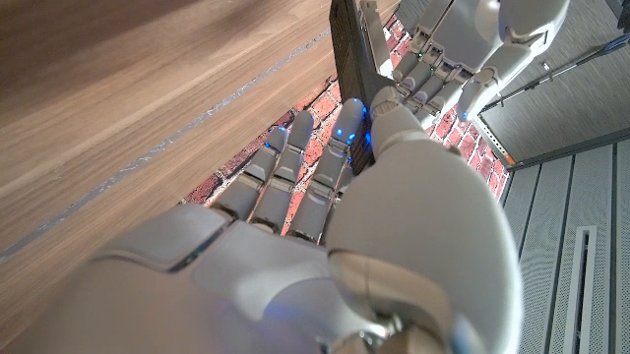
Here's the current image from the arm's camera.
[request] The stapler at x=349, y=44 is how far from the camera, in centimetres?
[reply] 15.0 cm
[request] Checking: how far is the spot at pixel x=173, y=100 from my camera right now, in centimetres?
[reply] 25.0 cm
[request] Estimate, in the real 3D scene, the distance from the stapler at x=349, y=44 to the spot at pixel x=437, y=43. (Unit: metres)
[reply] 0.138 m
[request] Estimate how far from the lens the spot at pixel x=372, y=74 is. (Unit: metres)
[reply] 0.136 m
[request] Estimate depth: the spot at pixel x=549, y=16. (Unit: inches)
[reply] 5.9 in
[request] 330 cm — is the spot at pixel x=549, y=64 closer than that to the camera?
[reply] yes
